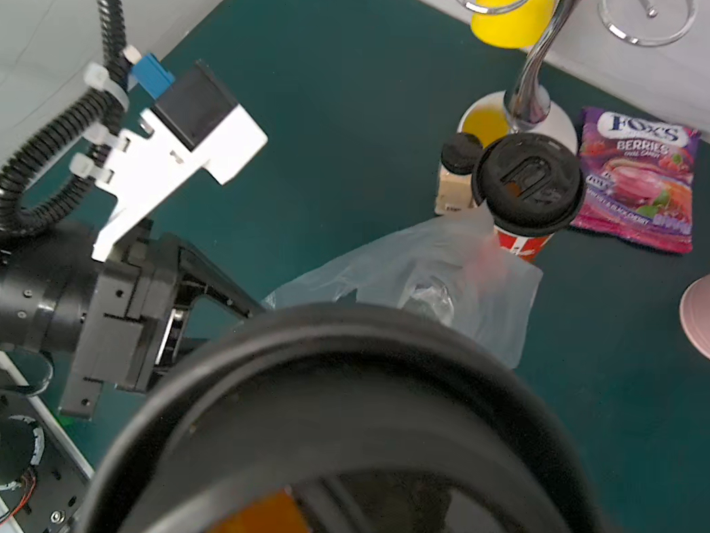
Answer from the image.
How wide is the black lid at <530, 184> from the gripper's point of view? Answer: roughly 8.5 cm
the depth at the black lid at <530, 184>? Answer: About 37.0 cm from the camera.
